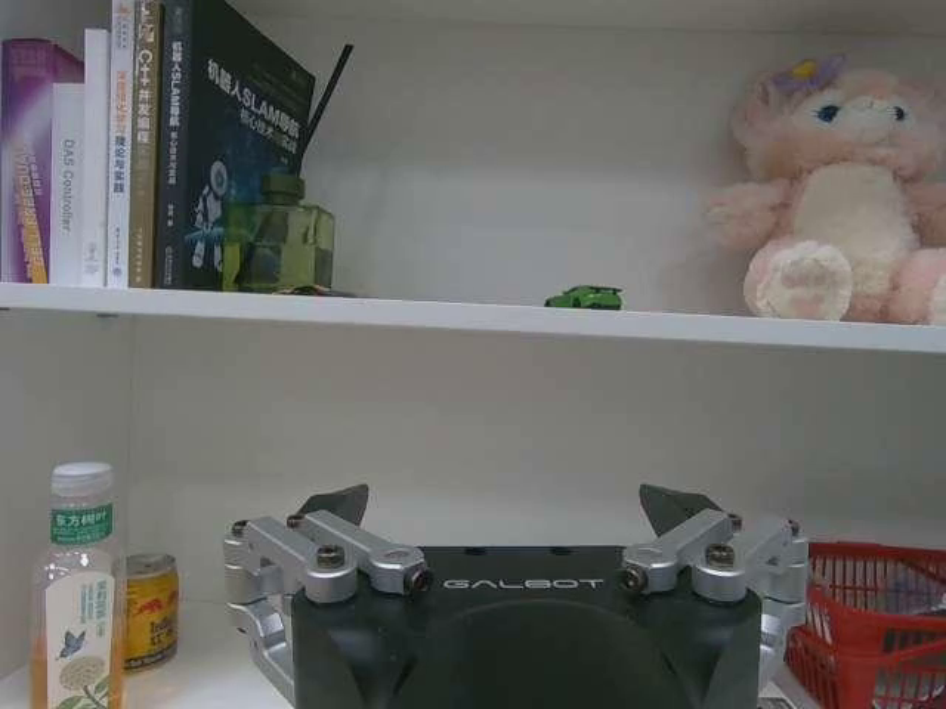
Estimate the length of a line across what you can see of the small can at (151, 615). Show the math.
Actual size ≈ 10.0 cm
Edge pixels: (150, 667), (153, 553)
Apparent size = √((153 − 150)² + (667 − 553)²) = 114 px
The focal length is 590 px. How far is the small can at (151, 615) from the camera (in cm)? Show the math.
Depth = focal length × actual size / apparent size = 590 × 10.0 / 114 = 51.8 cm
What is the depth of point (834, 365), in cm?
63.1
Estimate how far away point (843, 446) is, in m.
0.634
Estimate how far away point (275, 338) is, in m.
0.657
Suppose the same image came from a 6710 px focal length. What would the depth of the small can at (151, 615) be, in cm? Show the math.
Depth = focal length × actual size / apparent size = 6710 × 10.0 / 114 = 588.6 cm
